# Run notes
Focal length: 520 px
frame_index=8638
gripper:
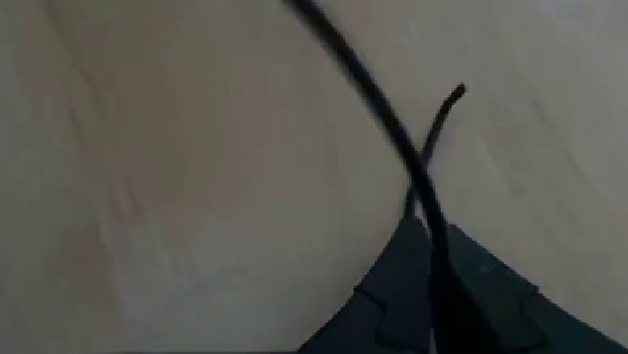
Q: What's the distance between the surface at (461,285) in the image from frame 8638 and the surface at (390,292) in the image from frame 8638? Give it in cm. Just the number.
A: 1.1
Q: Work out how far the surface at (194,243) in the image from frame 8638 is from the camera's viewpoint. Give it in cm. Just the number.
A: 11.1
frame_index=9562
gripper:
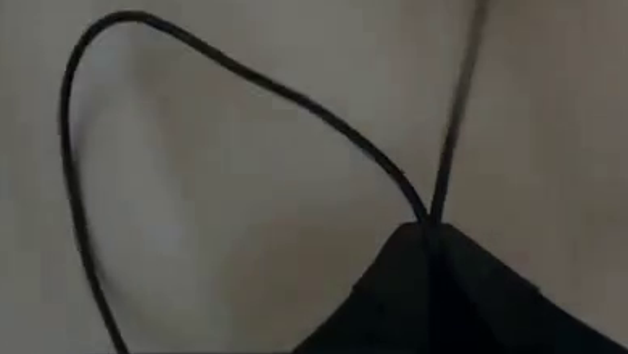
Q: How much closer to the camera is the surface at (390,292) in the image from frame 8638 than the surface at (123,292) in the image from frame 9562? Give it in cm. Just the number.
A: 6.9
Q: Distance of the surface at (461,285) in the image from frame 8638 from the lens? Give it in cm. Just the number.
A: 7.6
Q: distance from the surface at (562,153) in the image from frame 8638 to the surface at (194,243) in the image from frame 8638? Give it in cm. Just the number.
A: 8.4
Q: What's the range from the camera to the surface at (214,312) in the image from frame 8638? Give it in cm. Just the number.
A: 10.6
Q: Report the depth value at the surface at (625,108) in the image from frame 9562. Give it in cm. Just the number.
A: 11.4
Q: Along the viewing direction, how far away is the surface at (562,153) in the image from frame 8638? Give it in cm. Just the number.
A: 11.6
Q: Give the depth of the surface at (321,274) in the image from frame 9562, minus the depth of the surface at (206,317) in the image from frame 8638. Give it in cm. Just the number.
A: 2.6
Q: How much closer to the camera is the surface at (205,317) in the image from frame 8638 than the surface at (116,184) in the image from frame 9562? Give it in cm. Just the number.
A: 3.8
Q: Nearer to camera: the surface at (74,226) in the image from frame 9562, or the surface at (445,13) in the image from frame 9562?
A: surface at (445,13) in the image from frame 9562
